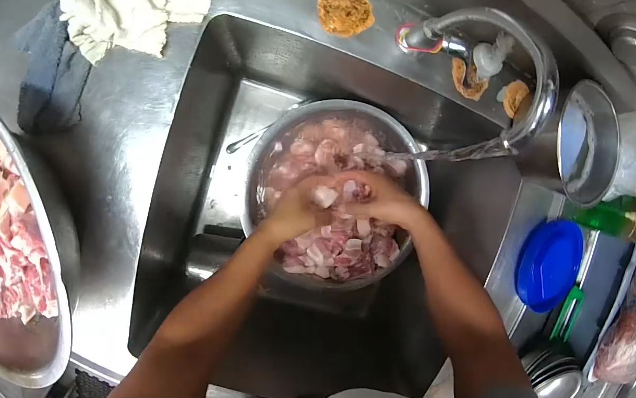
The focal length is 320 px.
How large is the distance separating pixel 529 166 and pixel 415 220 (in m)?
0.193

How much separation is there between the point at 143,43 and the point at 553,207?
0.680 metres

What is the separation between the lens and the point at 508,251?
1.508 feet

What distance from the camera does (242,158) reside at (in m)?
0.715

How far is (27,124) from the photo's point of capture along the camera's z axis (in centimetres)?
29.4

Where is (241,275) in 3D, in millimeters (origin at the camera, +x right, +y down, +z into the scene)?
(-104, 106, 426)

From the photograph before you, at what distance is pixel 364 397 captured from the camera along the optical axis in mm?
252

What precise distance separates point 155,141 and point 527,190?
1.804 feet

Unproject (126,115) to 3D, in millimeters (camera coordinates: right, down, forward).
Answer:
(-239, -100, 340)

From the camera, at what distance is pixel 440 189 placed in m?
0.641

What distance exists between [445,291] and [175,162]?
0.492m

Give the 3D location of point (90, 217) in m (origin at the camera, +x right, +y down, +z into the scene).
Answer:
(-0.302, 0.032, 0.352)

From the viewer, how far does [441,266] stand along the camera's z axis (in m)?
0.422

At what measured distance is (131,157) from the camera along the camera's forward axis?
0.351m

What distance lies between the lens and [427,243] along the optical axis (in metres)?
0.441

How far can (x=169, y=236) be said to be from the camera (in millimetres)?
581

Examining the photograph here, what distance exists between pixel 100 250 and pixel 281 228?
0.273 meters

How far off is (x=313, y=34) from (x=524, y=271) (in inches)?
19.09
